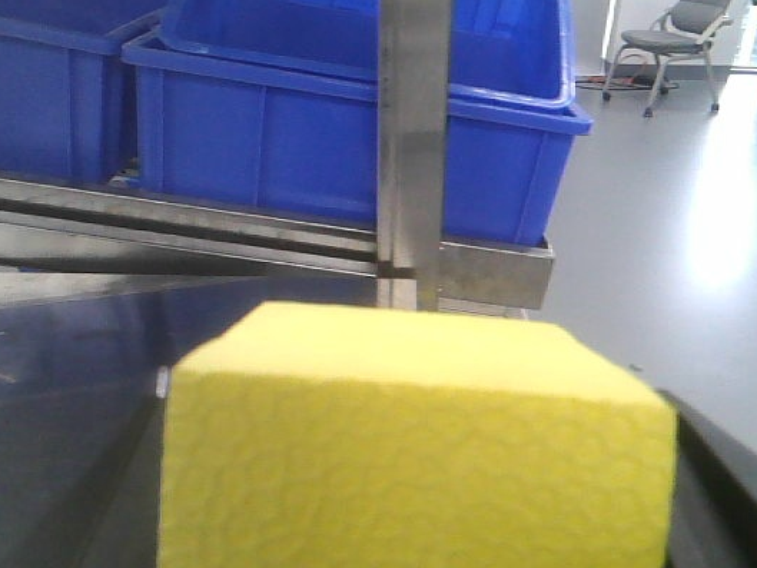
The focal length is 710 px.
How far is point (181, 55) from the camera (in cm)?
67.4
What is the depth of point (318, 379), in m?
0.074
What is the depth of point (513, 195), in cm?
73.0
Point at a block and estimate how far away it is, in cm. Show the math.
Location: (368, 461)
Endpoints: (163, 459), (673, 459)
Apparent span = 673 - 163 = 510 px
True span ~ 5.5 cm
Distance from the camera = focal length * true span / apparent span = 710 * 5.5 / 510 = 7.7 cm
